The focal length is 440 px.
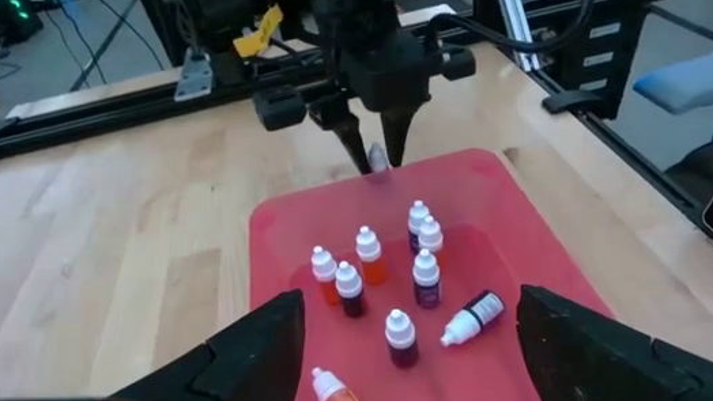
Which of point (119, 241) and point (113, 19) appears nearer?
point (119, 241)

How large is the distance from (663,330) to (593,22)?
1.906ft

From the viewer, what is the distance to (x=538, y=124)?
486mm

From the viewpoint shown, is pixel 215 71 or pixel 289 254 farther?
pixel 215 71

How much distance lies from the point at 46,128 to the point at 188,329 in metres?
0.479

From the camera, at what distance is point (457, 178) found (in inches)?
14.01

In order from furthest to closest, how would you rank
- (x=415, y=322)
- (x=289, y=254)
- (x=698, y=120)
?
1. (x=698, y=120)
2. (x=289, y=254)
3. (x=415, y=322)

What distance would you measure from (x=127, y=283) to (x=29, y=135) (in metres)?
0.384

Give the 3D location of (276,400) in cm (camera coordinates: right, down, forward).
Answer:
(-1.5, 3.8, 8.1)

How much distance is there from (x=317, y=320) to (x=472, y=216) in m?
0.156

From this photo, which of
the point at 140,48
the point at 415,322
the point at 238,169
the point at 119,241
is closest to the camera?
the point at 415,322

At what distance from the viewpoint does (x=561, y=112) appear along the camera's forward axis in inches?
19.53

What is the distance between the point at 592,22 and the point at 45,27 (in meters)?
5.032

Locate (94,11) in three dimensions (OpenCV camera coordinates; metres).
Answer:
(-2.453, -1.768, 4.247)

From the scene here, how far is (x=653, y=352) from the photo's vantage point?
66 millimetres

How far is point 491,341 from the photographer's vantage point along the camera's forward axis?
0.293 metres

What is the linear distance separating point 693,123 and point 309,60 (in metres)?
1.151

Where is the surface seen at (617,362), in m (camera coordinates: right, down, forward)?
(0.041, 0.025, 0.066)

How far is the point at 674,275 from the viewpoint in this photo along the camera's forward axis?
1.017 feet

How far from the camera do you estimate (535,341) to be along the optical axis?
0.304 ft

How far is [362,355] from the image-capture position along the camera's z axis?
30.1 cm

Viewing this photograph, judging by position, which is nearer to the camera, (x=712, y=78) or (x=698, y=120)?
(x=712, y=78)

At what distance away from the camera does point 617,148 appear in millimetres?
434
